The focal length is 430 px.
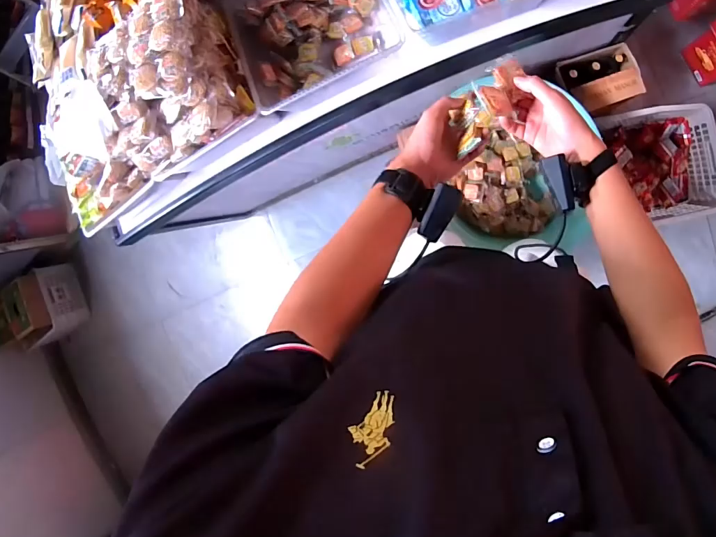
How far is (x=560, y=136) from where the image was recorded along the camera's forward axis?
463mm

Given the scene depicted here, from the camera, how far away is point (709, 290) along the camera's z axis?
124.2 cm

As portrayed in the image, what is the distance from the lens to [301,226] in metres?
1.615

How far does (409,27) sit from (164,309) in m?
1.788

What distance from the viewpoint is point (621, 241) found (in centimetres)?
42.3

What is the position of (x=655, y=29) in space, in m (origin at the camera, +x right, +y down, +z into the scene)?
(1.192, -0.969, 1.233)

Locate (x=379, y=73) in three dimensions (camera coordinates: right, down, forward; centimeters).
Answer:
(3.5, -37.4, 76.9)

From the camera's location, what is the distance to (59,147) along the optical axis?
0.909 m

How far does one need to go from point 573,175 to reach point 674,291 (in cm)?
18.2

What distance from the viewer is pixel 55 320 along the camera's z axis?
2189 millimetres

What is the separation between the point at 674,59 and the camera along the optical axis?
1.199m

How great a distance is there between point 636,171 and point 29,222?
9.425ft

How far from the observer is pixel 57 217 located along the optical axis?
84.33 inches

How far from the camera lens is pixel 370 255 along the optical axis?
44.2cm

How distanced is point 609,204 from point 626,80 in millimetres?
832

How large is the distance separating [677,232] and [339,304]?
59.09 inches

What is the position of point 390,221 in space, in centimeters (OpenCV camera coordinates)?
(3.6, -5.1, 46.4)
